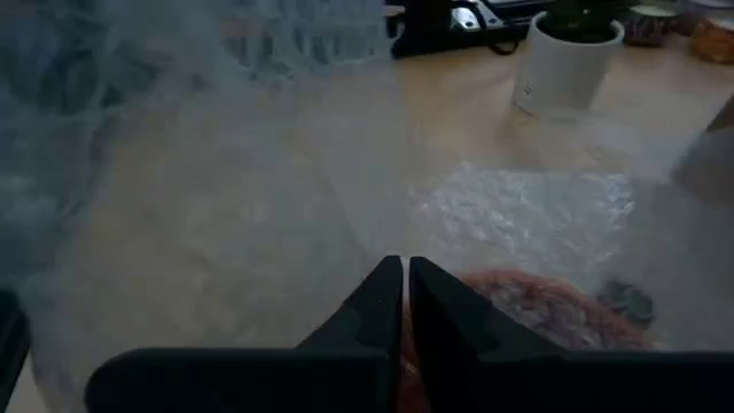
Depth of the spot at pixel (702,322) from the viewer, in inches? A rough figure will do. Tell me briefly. Seen from the camera, the spot at pixel (702,322) lies at a depth of 9 in.
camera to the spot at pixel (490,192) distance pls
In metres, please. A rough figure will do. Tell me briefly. The spot at pixel (490,192) lies at roughly 0.30 m from the camera.
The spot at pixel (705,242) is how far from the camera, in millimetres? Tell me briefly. The spot at pixel (705,242) lies at roughly 261 mm from the camera.
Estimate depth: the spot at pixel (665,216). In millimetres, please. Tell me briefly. In camera coordinates, the spot at pixel (665,216) has a depth of 280 mm.
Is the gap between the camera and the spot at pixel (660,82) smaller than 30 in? Yes.
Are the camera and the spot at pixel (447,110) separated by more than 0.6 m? No.
